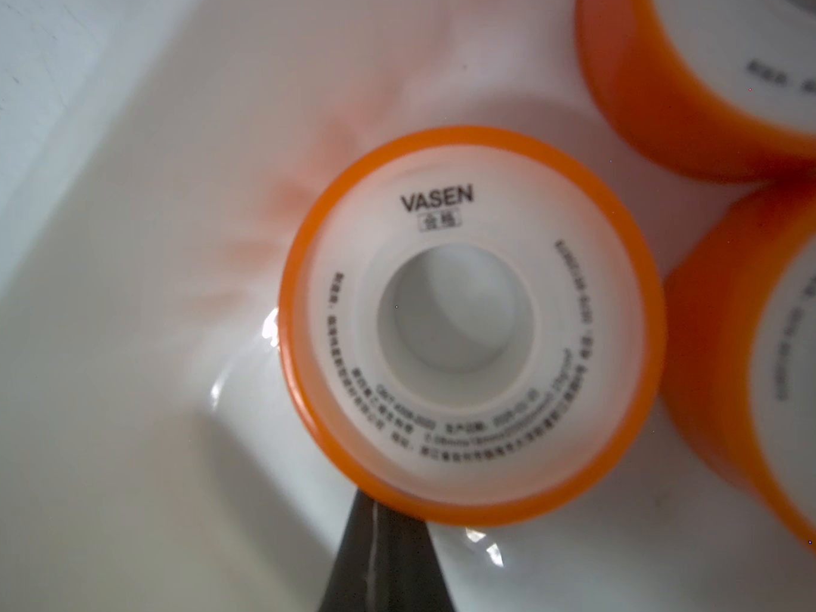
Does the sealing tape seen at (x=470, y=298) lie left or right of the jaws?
Right
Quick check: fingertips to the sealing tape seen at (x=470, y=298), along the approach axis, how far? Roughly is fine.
About 2 centimeters
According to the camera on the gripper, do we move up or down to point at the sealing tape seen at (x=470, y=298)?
Up
